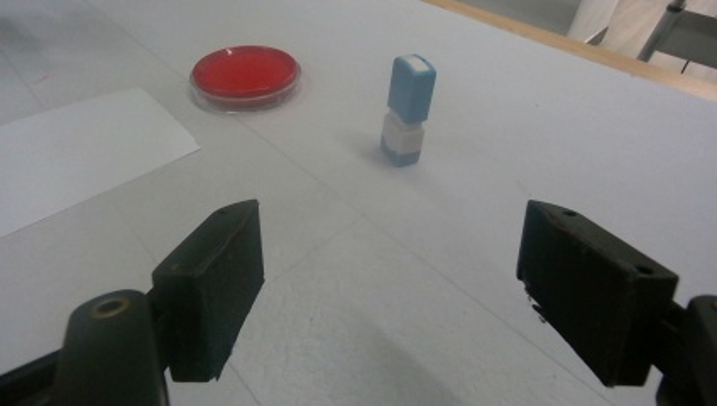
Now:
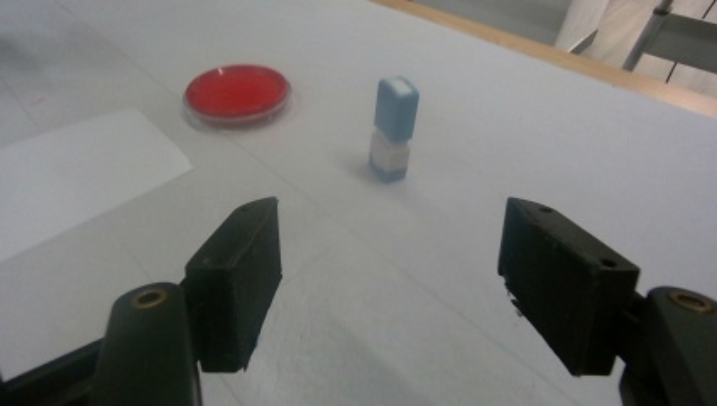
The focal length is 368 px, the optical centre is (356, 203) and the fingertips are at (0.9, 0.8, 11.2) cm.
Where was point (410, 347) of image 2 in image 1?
[424, 333]
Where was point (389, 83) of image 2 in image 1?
[405, 61]
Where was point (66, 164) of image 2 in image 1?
[69, 142]
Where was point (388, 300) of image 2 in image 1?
[401, 284]
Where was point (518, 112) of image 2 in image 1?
[534, 99]
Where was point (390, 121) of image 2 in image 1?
[405, 101]
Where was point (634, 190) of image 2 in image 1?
[657, 179]
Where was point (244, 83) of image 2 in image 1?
[252, 64]
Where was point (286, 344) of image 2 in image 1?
[295, 327]
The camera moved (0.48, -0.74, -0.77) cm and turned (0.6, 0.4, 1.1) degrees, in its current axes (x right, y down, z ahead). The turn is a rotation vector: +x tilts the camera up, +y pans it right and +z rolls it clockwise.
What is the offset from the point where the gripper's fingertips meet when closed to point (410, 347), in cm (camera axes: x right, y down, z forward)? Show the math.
Match in image 1: (424, 333)
Lens distortion: small
With the camera's turn undone = (424, 333) rotated by (-0.6, -0.4, -1.1) degrees = (424, 336)
Parallax in x = 424 - 410 = 14 px
Pixels from centre = 424 - 356 = 68 px
Depth = (focal length × move right - pixels from centre × move ahead) / parallax = (368 × 0.48 - 68 × (-0.77)) / 14 = (176.64 - (-52.36)) / 14 = 229 / 14 = 16.4 cm
Right of the camera = (x - centre x) × depth / focal length = (410 - 356) × 16.4 / 368 = 2.4 cm
Down from the camera = (y - centre y) × depth / focal length = (347 - 203) × 16.4 / 368 = 6.4 cm
Offset = (right, down, depth) - fingertips = (2.4, 6.4, 16.4) - (0.9, 0.8, 11.2) = (1.5, 5.6, 5.2) cm
Between the fingers? no
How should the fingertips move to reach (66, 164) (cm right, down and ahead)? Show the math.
Match in image 1: (69, 142)
Lens distortion: small
With the camera's turn undone = (69, 142) rotated by (-0.6, -0.4, -1.1) degrees = (64, 151)
Parallax in y = 151 - 164 = -13 px
Pixels from centre = 151 - 203 = -52 px
Depth = (focal length × move down - pixels from centre × move ahead) / parallax = (368 × (-0.74) - (-52) × (-0.77)) / (-13) = (-272.32 - 40.04) / (-13) = -312.36 / (-13) = 24.0 cm
Right of the camera ≈ -19.1 cm
Down from the camera ≈ -2.6 cm
Offset = (right, down, depth) - fingertips = (-19.1, -2.6, 24.0) - (0.9, 0.8, 11.2) = (-20.0, -3.4, 12.8) cm
Between the fingers? no
